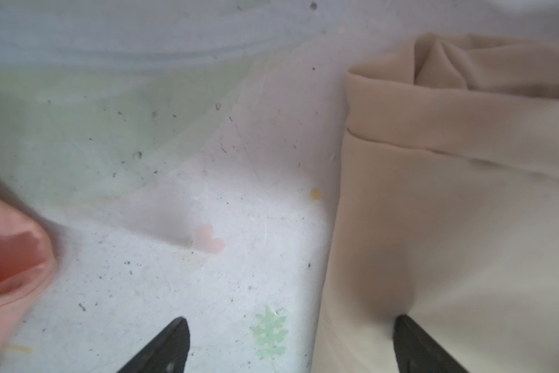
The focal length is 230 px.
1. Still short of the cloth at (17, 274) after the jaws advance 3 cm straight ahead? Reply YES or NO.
NO
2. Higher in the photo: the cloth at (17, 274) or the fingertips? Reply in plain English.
The cloth at (17, 274) is higher in the photo.
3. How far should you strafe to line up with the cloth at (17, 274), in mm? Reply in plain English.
Taken left-right from the claw, the cloth at (17, 274) is located 114 mm left.
